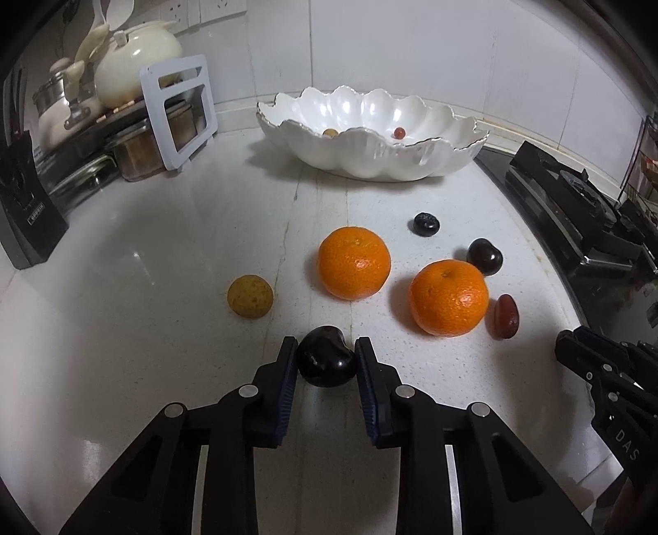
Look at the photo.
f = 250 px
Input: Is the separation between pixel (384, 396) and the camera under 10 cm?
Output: Yes.
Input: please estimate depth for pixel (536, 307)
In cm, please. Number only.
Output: 14.7
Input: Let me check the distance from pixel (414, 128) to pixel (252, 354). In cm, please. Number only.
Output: 38.7
